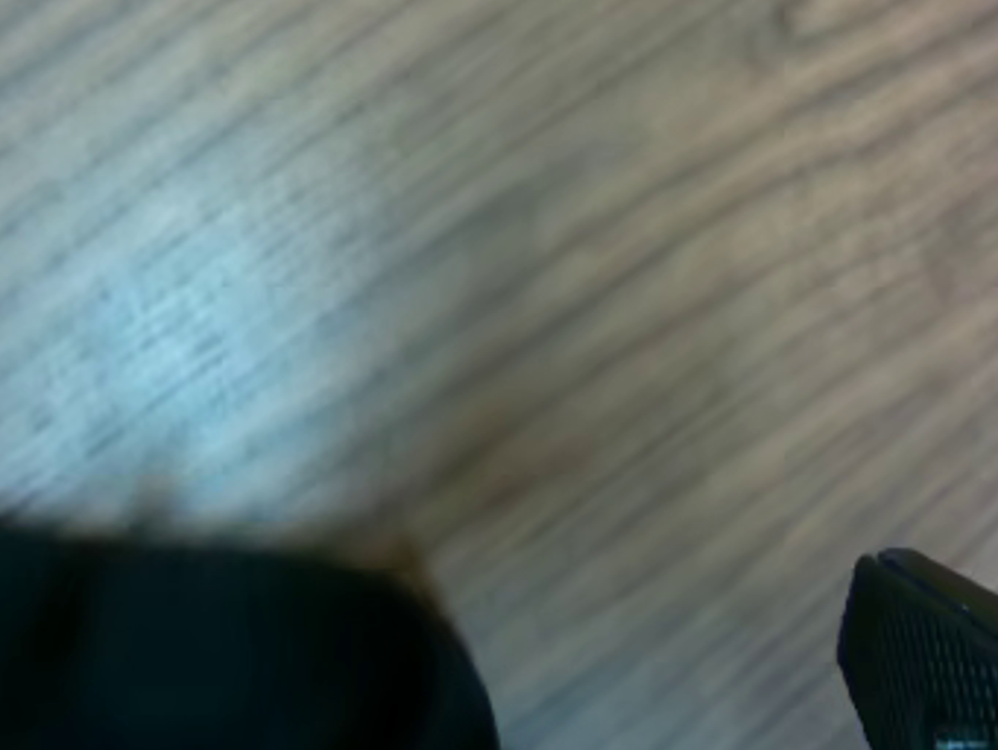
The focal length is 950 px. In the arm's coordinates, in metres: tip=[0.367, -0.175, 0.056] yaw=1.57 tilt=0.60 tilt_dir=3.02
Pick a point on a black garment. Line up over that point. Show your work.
Black garment: pixel (197, 663)
Spot straight below the gripper: (368, 520)
Gap right in the image ≈ -0.027 m
Gap up in the image ≈ -0.022 m
Image right, in the arm's axes = (cos(yaw), sin(yaw)) = (cos(1.57), sin(1.57)) = (0.001, 1.000)
Image up, in the arm's axes = (-sin(yaw), cos(yaw)) = (-1.000, 0.001)
Move = gap right × image right + gap up × image up = -0.027 × (0.001, 1.000) + (-0.022) × (-1.000, 0.001) = (0.022, -0.027) m
Goal = tip + move = (0.367, -0.175) + (0.022, -0.027) = (0.389, -0.202) m
Distance to move = √(0.022² + (-0.027)²) = 0.035 m
Lined up before the move (within 0.02 m)? 0.035 ≥ 0.02, so no
